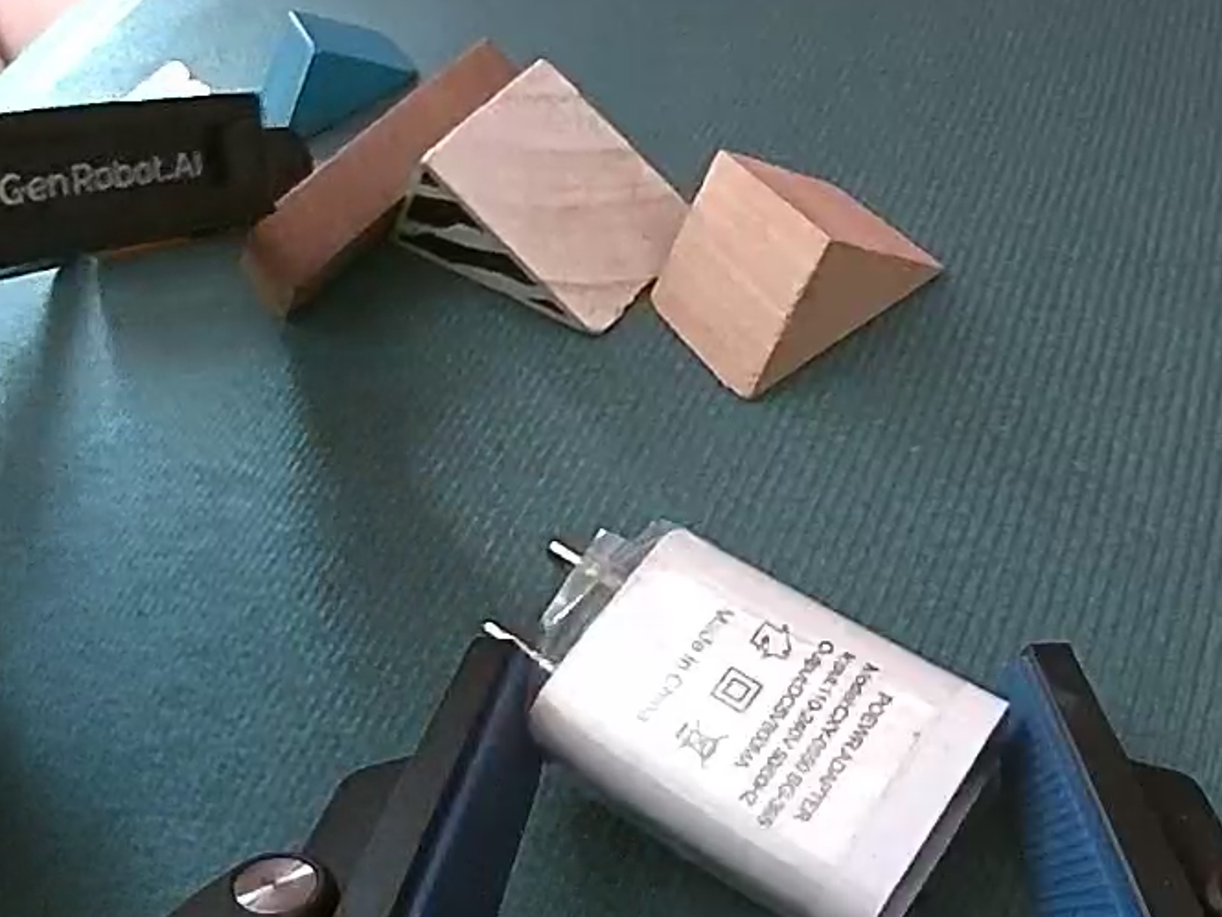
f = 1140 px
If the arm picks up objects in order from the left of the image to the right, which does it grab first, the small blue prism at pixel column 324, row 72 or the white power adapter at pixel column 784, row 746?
The small blue prism
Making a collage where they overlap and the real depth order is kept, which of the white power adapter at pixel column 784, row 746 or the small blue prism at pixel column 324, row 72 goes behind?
The small blue prism
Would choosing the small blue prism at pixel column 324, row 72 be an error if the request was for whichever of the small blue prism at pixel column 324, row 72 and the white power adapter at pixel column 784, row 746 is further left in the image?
No
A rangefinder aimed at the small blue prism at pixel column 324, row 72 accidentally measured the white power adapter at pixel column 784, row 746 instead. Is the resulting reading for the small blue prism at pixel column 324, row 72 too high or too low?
Too low
